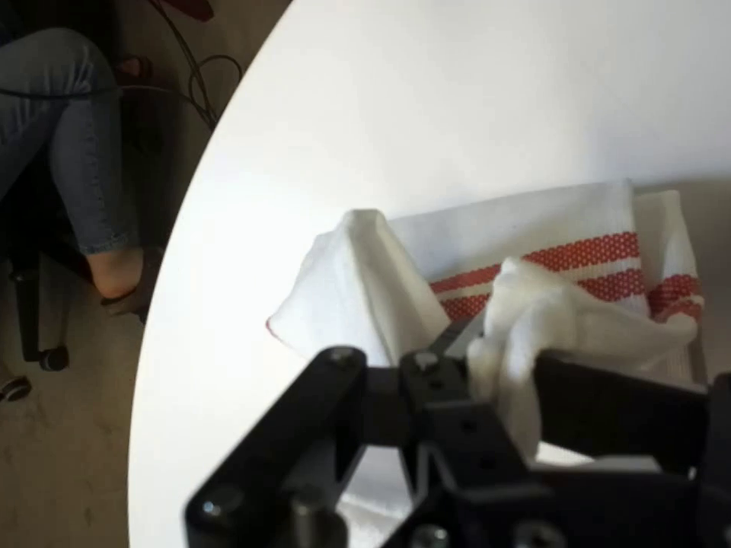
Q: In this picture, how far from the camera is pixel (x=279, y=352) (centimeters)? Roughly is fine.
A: Roughly 33 centimeters from the viewpoint.
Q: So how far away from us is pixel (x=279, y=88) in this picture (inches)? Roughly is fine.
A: The depth is 12 inches.
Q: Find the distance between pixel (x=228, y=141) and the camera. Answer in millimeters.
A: Around 330 millimeters.
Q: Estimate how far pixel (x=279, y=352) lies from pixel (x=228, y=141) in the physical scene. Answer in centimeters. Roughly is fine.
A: It comes to 13 centimeters.
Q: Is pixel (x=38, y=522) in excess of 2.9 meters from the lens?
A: No
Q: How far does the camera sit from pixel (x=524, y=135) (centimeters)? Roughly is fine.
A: Its depth is about 25 centimeters.
